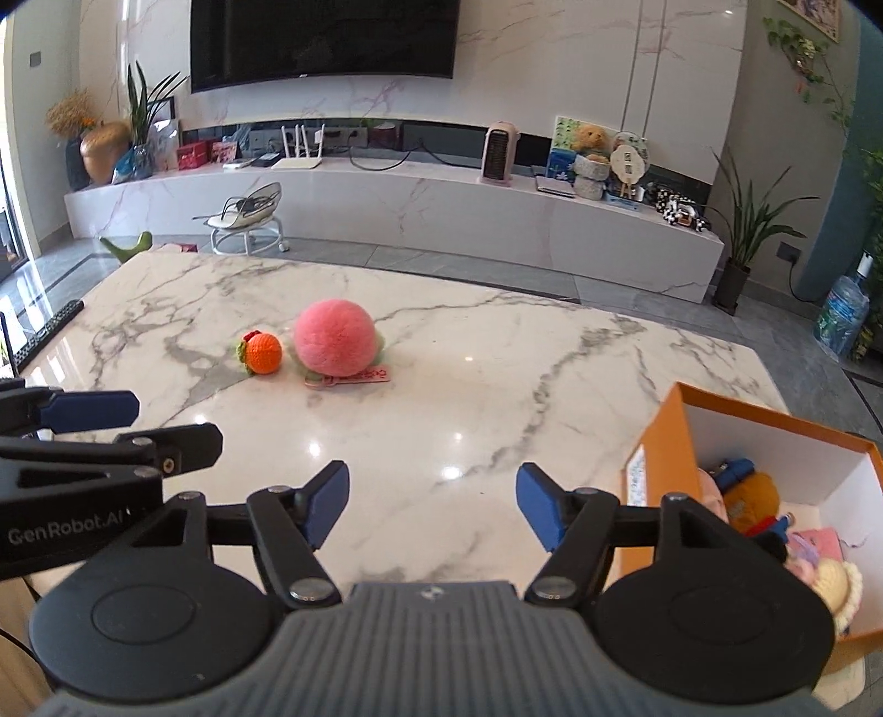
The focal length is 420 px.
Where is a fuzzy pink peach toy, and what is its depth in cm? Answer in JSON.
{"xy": [335, 343], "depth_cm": 37.6}
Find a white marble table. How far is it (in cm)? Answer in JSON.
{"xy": [469, 359], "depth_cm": 46.6}
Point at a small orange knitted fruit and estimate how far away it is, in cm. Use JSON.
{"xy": [262, 353], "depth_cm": 39.9}
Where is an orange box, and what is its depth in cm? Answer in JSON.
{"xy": [773, 497], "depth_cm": 26.0}
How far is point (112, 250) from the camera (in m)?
0.76
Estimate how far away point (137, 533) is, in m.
0.07
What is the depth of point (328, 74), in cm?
129.0
